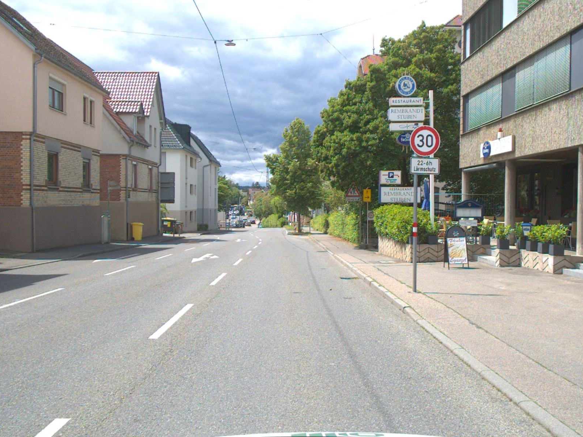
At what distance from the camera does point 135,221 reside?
38157mm

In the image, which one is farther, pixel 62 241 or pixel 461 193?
pixel 461 193

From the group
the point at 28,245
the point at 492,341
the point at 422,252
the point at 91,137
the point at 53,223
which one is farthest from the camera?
the point at 91,137

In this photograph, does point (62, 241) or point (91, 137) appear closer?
point (62, 241)

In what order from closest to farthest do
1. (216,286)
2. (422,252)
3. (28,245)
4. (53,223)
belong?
(216,286) → (422,252) → (28,245) → (53,223)

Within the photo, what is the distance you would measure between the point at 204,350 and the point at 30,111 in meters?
19.1

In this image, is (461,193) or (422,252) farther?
(461,193)

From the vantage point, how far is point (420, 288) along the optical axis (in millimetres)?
12206

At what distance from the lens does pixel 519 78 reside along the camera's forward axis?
1971 centimetres

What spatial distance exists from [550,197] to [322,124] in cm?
1291

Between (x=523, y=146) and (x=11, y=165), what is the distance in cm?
1881

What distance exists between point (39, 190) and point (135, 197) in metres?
14.7

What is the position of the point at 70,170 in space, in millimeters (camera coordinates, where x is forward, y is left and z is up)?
(27156, 10068, 2100)

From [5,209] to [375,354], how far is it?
20.1 m

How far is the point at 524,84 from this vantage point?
19289mm

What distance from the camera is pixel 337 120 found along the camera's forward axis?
95.5 ft

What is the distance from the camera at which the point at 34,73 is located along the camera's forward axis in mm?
22983

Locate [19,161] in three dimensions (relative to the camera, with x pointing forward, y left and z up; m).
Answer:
(23.02, 10.49, 2.10)

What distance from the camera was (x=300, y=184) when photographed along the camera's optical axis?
190 ft

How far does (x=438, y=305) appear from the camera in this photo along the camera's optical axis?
10.0m

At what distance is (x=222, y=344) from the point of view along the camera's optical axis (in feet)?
24.1

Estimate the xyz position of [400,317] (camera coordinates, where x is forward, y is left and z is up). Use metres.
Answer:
(9.32, -1.74, -1.51)

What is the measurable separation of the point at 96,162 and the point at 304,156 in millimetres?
31209
